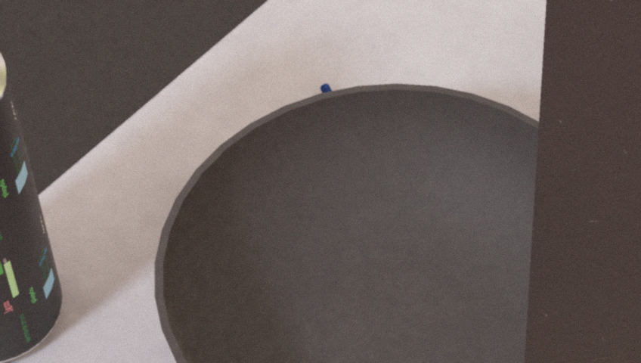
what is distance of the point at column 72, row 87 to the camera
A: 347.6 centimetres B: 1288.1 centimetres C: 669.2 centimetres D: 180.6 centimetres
D
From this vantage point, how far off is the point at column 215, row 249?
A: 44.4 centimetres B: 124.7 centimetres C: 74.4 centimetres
C
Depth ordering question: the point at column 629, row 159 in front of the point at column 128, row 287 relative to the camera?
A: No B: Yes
B
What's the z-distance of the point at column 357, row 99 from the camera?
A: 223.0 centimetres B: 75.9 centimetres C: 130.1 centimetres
B
